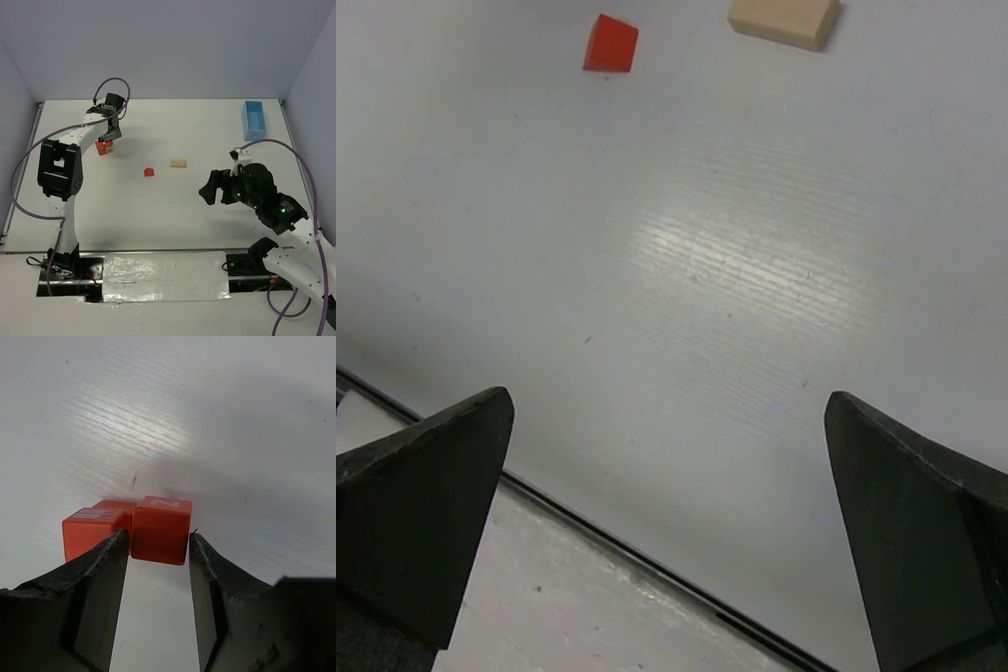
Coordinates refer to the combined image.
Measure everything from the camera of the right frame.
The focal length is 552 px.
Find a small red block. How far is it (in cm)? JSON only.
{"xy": [611, 42], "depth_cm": 36.2}
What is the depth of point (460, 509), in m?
0.12
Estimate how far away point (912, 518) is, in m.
0.09
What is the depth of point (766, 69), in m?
0.33
